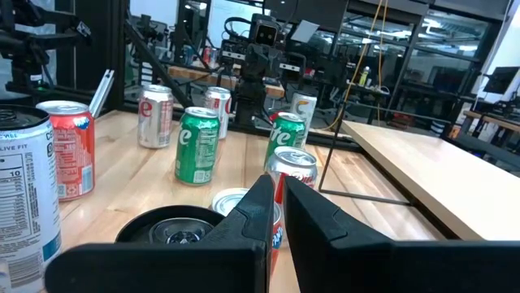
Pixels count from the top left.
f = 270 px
(1) Listing the silver Diet Coke can at <291, 162> and the tall silver can at <156, 98> by position from left to right, someone accidentally reversed the order. Which ended up first, the tall silver can at <156, 98> or the silver Diet Coke can at <291, 162>?
Solution: The silver Diet Coke can.
(2) Which side of the silver Diet Coke can at <291, 162>, right or left in the camera view, faces away from the tall silver can at <156, 98>?
Solution: Right.
(3) If you read the image row by row starting at the top edge, which of the tall silver can at <156, 98> or the silver Diet Coke can at <291, 162> comes up first?
Solution: The tall silver can.
(4) For an observer way out past the tall silver can at <156, 98> and the silver Diet Coke can at <291, 162>, facing the camera, which would be the background object, the tall silver can at <156, 98> or the silver Diet Coke can at <291, 162>?
Solution: The silver Diet Coke can.
(5) Would `dist(the tall silver can at <156, 98>) < dist(the silver Diet Coke can at <291, 162>)` evaluate to true, with dist measured from the camera?
Solution: No.
